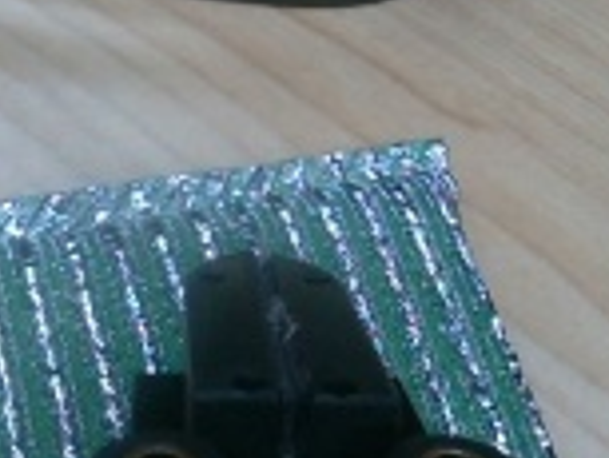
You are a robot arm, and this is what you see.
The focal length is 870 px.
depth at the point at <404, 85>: 6.4 in
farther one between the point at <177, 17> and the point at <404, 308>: the point at <177, 17>
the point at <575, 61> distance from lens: 6.9 in
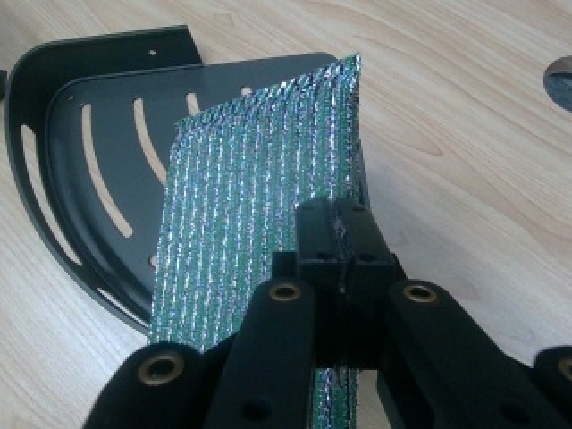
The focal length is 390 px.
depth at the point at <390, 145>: 10.0 in
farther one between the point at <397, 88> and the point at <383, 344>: the point at <397, 88>
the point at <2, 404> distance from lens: 8.7 in
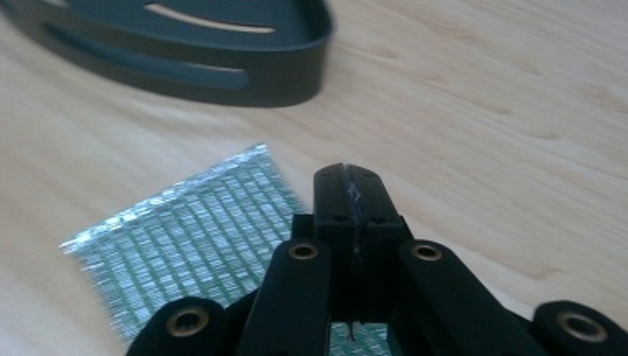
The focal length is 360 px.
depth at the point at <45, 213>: 6.2 in
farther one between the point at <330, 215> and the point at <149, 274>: the point at <149, 274>
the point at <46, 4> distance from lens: 6.8 in
